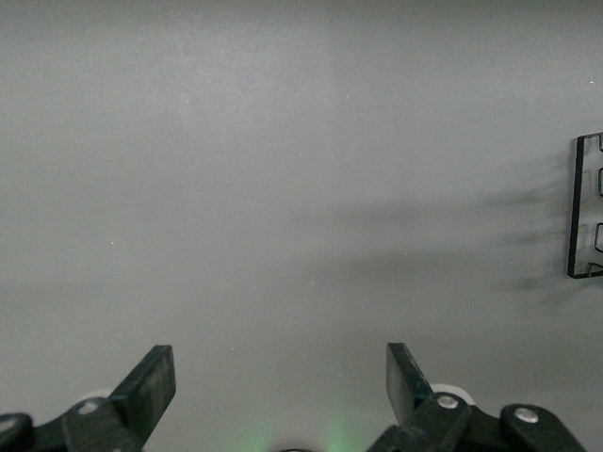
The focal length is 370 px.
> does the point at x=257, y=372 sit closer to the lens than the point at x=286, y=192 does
No
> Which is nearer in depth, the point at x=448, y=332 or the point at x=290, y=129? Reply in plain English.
The point at x=290, y=129 is nearer.
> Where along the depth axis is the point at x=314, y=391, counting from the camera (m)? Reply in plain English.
0.652m.
